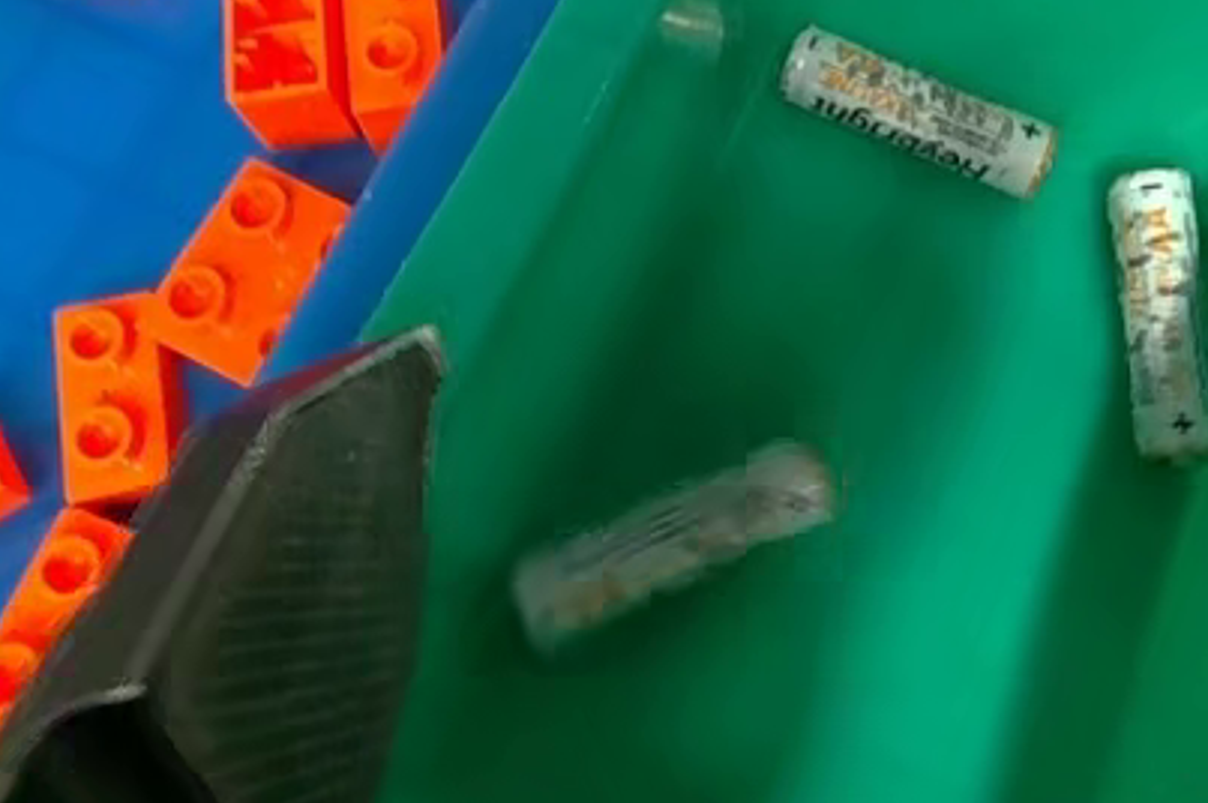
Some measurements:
Operator: Determine the length of the slim grey-silver cylindrical battery near [837, 79].
Robot: Roughly 4.9 cm.
Operator: What gripper opening do I need for the slim grey-silver cylindrical battery near [837, 79]?
Robot: My estimate is 1.3 cm.
